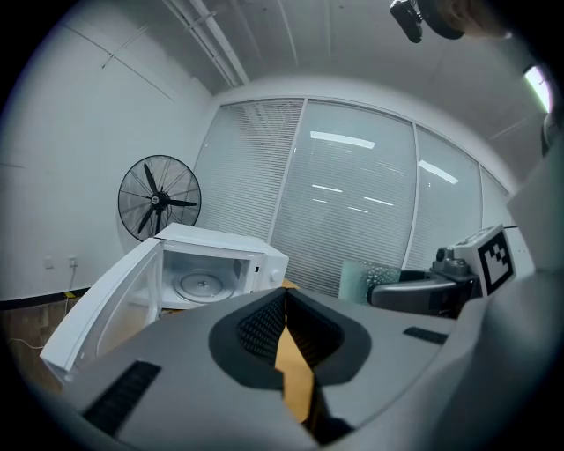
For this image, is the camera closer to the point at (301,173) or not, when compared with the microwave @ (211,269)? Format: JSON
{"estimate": false}
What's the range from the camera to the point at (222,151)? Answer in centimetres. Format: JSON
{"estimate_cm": 121}
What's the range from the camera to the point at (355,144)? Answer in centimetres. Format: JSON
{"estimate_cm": 92}
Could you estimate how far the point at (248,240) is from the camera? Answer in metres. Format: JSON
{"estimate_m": 0.62}
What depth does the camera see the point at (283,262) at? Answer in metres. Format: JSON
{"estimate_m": 0.49}
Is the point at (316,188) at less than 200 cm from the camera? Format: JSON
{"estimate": true}
